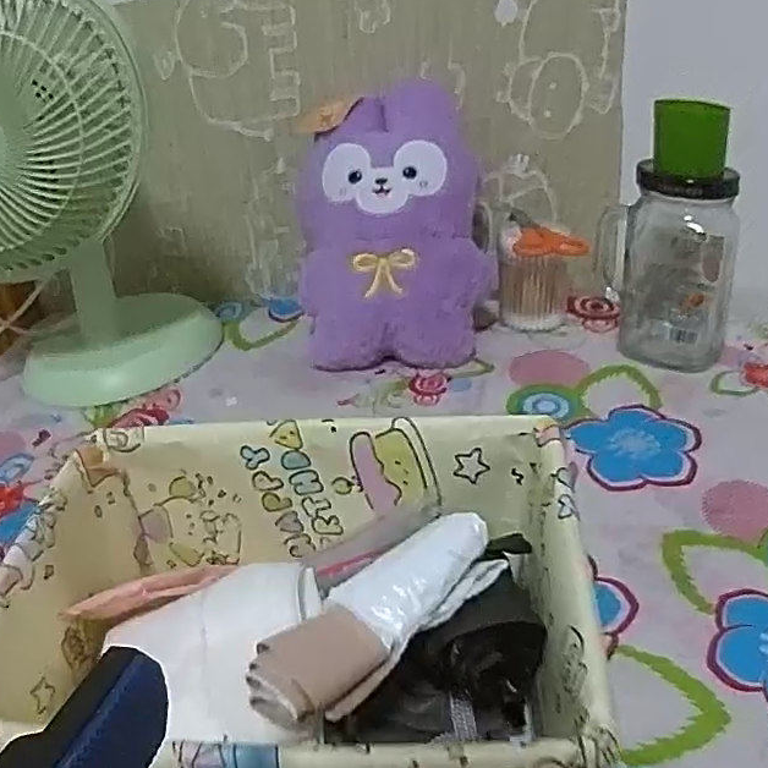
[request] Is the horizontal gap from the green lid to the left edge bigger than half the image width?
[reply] Yes.
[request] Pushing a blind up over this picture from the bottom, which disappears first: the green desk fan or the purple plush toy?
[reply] The purple plush toy.
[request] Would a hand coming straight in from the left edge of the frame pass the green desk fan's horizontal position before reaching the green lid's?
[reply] Yes.
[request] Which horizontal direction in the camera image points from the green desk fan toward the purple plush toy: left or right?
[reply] Right.
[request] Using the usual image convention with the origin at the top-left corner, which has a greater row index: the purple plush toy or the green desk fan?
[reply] The purple plush toy.
